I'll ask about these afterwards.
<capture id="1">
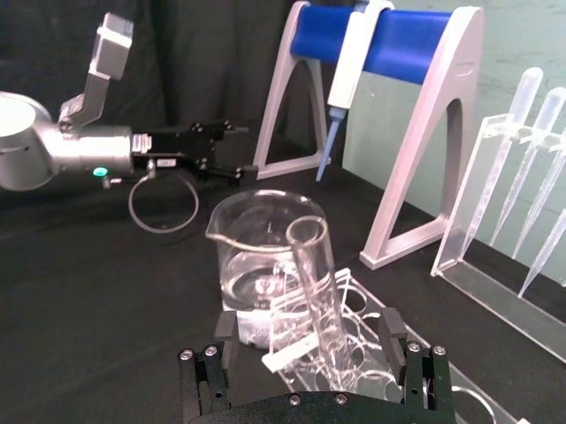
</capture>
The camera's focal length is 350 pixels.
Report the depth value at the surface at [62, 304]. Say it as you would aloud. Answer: fourteen inches
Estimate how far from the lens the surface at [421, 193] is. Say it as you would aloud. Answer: thirty-five inches
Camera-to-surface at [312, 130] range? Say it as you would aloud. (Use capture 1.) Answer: forty inches
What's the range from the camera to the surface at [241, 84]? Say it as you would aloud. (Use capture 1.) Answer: thirty-four inches
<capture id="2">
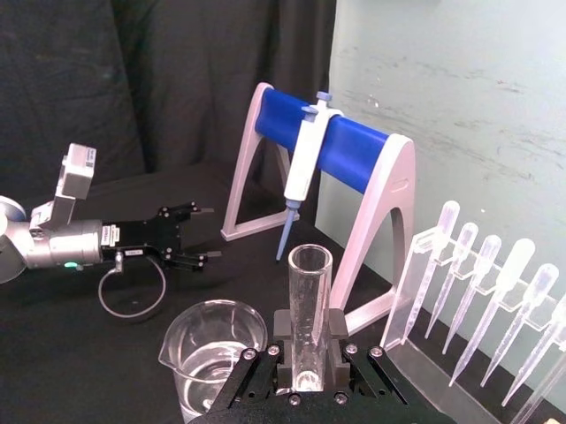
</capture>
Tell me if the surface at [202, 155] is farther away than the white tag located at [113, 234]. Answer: yes
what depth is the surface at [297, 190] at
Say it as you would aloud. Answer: eighteen inches
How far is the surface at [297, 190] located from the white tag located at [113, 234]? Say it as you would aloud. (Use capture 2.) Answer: ten inches
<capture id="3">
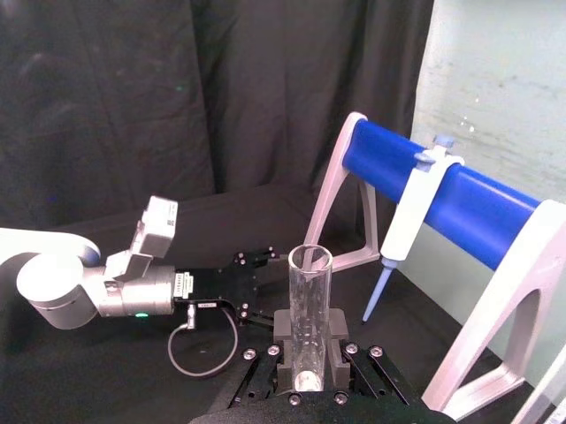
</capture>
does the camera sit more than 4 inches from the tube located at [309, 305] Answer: yes
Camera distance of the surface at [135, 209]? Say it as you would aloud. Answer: thirty inches
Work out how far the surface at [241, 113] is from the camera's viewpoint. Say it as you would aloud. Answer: thirty inches
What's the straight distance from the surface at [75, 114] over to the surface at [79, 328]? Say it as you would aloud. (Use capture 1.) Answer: eight inches
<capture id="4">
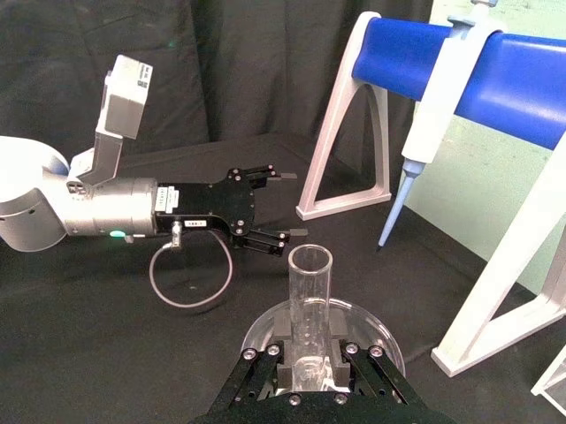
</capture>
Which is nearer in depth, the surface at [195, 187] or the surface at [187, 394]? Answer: the surface at [187, 394]
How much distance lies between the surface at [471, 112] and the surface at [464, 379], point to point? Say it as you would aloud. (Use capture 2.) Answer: nineteen inches
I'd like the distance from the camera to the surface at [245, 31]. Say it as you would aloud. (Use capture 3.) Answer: twenty-seven inches
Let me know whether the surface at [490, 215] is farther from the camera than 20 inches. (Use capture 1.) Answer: yes
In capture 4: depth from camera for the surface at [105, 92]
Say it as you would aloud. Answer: nine inches
